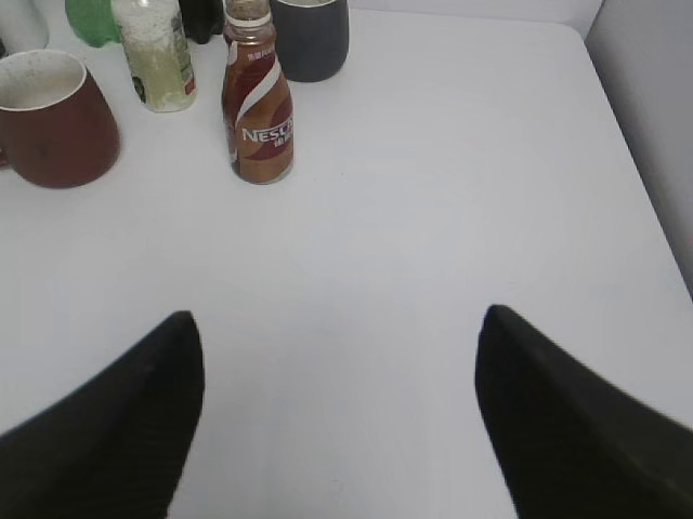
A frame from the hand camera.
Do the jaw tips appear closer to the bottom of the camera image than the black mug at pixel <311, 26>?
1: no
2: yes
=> 2
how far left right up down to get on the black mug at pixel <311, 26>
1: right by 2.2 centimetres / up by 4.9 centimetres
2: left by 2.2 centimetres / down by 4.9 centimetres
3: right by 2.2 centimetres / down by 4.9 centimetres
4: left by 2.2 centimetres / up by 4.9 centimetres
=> 4
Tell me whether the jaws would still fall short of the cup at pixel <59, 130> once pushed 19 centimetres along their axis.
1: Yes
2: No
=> 1
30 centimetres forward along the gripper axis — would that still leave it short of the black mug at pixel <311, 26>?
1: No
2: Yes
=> 2
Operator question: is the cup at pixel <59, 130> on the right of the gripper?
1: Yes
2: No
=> 2
